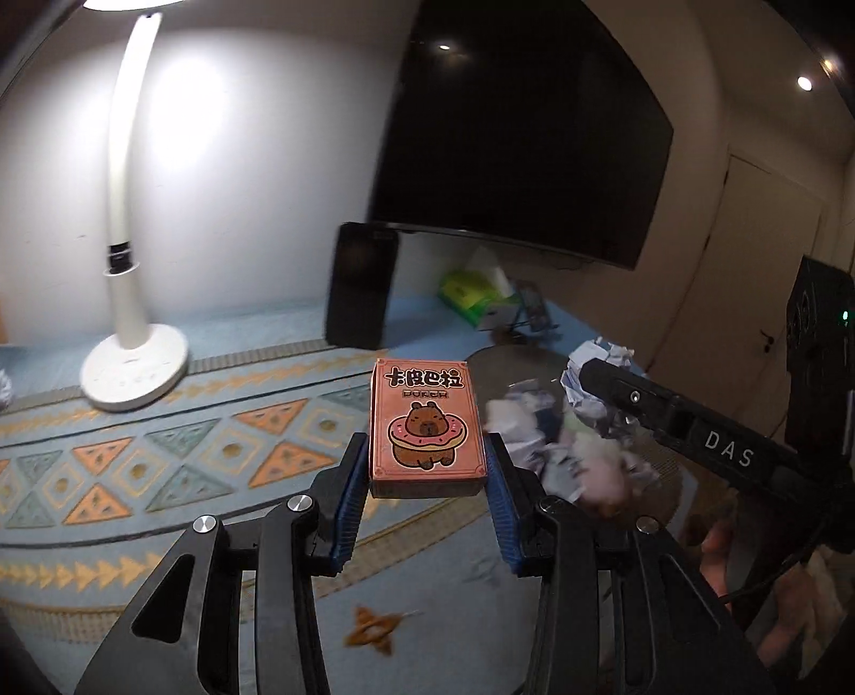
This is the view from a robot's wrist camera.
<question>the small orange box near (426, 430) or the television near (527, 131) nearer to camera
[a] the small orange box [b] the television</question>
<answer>[a] the small orange box</answer>
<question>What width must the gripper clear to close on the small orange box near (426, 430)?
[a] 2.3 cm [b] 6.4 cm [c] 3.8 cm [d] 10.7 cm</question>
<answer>[c] 3.8 cm</answer>
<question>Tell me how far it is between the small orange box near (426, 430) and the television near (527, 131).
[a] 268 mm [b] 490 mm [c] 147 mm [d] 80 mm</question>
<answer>[b] 490 mm</answer>
